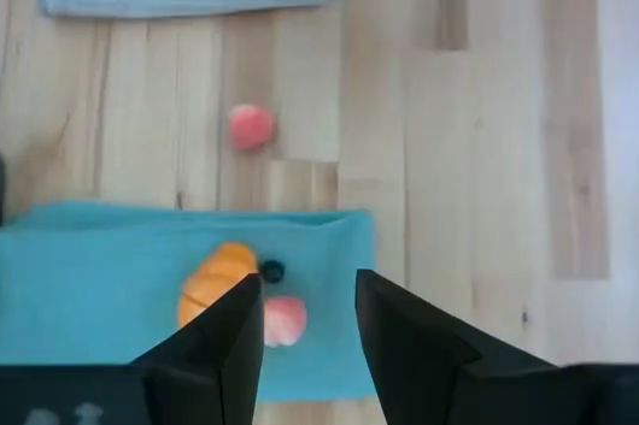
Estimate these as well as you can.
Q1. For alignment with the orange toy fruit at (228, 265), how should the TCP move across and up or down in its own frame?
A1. 3.4 centimetres to the left, 4.2 centimetres down

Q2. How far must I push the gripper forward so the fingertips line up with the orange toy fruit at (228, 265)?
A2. 9.9 centimetres

